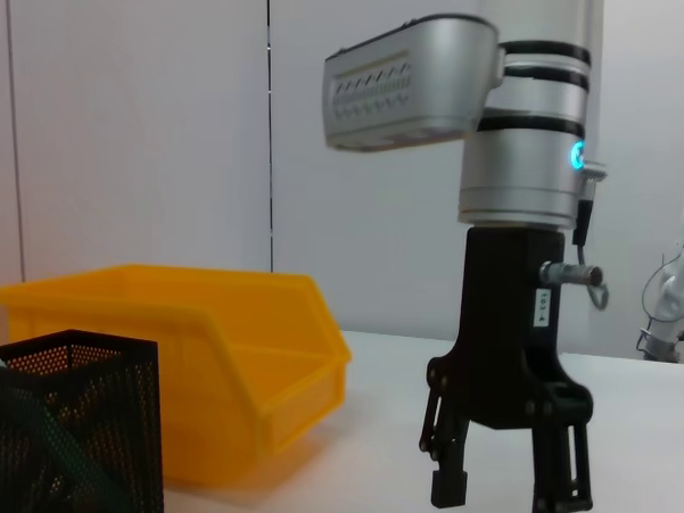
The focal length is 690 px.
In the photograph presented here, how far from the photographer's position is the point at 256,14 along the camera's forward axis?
865 millimetres

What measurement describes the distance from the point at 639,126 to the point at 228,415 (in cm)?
210.5

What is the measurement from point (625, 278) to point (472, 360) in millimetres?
2116

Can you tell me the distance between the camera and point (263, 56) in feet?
2.90

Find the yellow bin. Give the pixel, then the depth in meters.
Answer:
[208, 360], 0.416 meters

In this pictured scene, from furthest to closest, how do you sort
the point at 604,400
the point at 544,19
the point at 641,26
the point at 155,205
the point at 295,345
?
the point at 641,26 → the point at 155,205 → the point at 604,400 → the point at 295,345 → the point at 544,19

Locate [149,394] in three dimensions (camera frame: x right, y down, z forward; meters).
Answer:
(-0.102, 0.073, 0.368)

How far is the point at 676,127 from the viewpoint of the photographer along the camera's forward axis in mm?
2169

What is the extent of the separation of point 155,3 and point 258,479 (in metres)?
0.48

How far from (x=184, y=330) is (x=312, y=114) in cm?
51.5

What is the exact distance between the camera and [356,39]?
847 mm

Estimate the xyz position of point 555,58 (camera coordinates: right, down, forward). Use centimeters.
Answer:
(9.2, -8.5, 30.1)

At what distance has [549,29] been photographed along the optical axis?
0.30 m

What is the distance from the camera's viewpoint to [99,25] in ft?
2.04

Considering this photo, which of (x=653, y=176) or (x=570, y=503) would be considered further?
(x=653, y=176)

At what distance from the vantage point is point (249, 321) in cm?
55.0

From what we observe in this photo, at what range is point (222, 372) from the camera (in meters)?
0.41

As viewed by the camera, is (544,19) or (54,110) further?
(54,110)
